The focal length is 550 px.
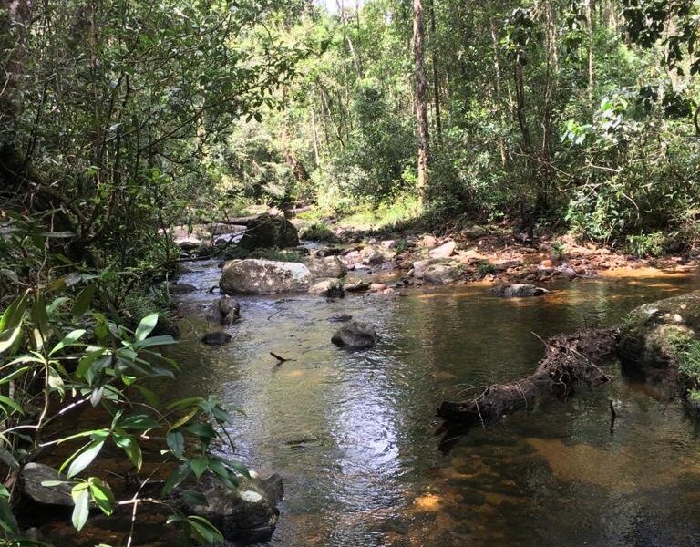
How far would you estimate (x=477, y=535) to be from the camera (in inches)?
140

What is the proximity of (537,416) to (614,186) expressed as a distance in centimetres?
926

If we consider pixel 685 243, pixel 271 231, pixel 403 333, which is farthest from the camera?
pixel 271 231

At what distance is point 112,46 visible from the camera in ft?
17.4

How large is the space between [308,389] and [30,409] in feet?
9.45

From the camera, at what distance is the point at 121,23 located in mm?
5094

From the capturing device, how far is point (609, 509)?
12.2 feet

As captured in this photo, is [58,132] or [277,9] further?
[277,9]

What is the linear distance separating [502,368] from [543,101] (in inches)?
472

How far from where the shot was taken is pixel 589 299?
958 cm

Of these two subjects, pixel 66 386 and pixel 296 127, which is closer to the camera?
pixel 66 386

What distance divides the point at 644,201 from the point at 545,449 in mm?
10338

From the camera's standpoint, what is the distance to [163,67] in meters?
5.79

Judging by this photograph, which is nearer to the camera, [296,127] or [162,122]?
[162,122]

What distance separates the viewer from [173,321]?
920 cm

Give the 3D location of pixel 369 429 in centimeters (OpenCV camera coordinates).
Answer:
(19, 150, 526)

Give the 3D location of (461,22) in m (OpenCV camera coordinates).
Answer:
(4.09, -9.20, 20.09)

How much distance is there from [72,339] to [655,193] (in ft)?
44.7

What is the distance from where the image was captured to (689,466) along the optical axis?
164 inches

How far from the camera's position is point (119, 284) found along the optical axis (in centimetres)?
579

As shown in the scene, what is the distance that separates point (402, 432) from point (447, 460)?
0.67 metres

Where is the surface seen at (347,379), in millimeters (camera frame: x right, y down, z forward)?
(-28, 1285, 6641)

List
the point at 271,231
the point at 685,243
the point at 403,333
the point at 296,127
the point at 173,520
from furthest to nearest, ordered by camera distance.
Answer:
the point at 296,127 > the point at 271,231 > the point at 685,243 > the point at 403,333 > the point at 173,520
